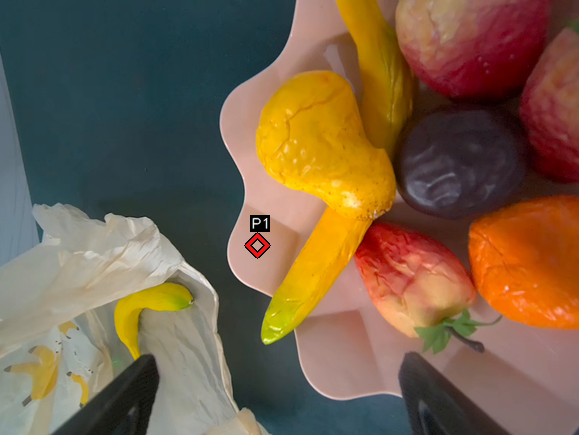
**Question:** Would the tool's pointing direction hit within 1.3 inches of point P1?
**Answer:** yes

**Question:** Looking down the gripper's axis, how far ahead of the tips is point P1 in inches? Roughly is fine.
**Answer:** roughly 4 inches

